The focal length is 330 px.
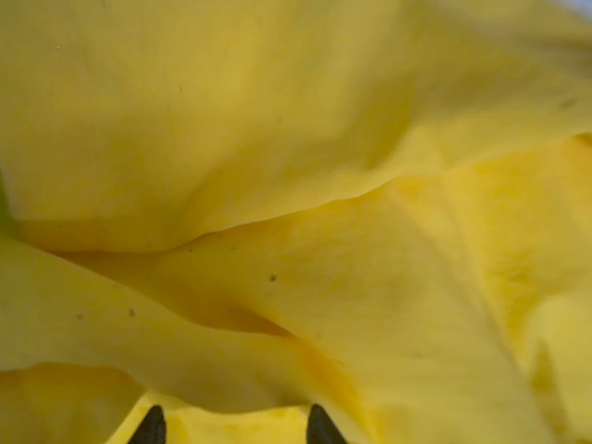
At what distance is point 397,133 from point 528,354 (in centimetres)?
11.7

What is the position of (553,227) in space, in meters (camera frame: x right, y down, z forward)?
(0.119, 0.003, 0.181)

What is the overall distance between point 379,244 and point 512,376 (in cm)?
8.4

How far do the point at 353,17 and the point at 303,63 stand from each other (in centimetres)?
2.8

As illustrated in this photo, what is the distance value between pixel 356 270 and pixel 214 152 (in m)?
0.073

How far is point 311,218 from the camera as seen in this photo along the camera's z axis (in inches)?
5.55

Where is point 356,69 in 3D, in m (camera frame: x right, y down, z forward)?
(0.023, -0.060, 0.146)

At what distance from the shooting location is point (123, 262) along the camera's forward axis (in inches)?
4.70

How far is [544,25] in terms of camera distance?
181mm

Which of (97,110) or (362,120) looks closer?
(97,110)

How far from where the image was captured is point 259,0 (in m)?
0.133

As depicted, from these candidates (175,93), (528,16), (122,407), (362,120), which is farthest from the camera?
(528,16)

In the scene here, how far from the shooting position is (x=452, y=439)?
152 millimetres

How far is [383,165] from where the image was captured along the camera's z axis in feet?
0.466

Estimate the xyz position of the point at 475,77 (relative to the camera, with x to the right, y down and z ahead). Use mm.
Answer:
(73, -57, 156)

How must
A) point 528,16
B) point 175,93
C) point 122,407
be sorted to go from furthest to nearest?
point 528,16, point 175,93, point 122,407

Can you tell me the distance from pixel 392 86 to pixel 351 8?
0.113 feet

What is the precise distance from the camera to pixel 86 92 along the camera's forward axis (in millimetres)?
110

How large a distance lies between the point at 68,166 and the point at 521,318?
0.207m

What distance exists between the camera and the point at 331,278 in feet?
0.450

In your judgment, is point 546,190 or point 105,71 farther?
point 546,190

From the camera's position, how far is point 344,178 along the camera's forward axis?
0.456 ft

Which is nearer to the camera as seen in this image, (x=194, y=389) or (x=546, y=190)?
(x=194, y=389)
